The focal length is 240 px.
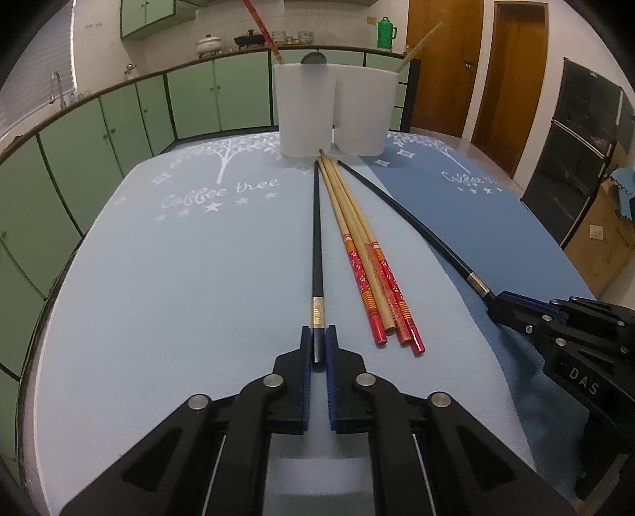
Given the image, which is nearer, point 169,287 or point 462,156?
point 169,287

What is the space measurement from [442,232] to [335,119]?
189 millimetres

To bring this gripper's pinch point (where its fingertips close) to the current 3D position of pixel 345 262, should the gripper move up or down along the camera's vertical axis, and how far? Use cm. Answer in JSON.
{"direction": "up", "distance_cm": 4.0}

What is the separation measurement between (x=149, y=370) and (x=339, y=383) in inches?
4.55

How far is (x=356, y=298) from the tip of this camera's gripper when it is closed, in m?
0.037

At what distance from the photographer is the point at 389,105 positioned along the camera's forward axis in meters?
0.245

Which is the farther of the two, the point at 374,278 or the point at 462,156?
the point at 462,156

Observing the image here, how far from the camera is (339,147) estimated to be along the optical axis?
29.5 centimetres

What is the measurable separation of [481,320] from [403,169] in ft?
0.695

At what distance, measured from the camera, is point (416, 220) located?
19.9cm

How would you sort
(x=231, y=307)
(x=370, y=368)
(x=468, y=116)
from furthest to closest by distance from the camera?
(x=468, y=116) → (x=231, y=307) → (x=370, y=368)

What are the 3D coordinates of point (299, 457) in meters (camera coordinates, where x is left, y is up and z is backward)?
(0.008, -0.089, -0.090)

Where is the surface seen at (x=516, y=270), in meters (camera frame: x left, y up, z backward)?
(-0.186, 0.000, -0.171)

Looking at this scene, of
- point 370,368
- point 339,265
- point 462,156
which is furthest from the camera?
point 462,156

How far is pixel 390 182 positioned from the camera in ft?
0.823

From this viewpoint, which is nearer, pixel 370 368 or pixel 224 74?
pixel 370 368

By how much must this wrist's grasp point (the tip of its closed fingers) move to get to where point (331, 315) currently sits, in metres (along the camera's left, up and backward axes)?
(-0.009, 0.008, -0.013)

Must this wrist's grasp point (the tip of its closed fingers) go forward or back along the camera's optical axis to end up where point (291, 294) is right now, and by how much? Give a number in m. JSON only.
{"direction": "forward", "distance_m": 0.021}

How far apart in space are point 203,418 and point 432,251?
0.617 feet

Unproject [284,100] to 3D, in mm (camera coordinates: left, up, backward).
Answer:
(38, 193, -227)

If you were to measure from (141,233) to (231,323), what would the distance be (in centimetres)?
14.6

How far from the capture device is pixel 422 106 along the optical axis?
2.036 meters

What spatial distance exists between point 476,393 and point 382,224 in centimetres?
15.1

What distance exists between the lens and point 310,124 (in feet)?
0.831

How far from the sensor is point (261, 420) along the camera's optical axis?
0.056m

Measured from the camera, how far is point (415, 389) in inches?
4.45

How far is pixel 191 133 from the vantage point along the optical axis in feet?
5.791
